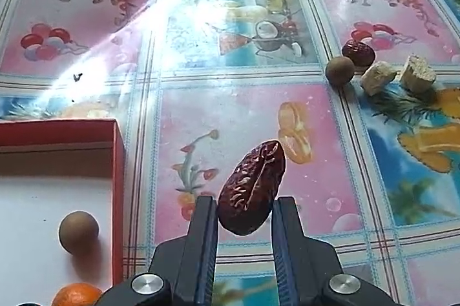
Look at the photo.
Q1. Would a person facing the camera see the wrinkled dark red dried date to the left of the round brown longan?
A1. yes

Q2. Is the list [the wrinkled dark red dried date, the round brown longan] already sorted by image x from largest to smallest, with x growing rightward?
A2. yes

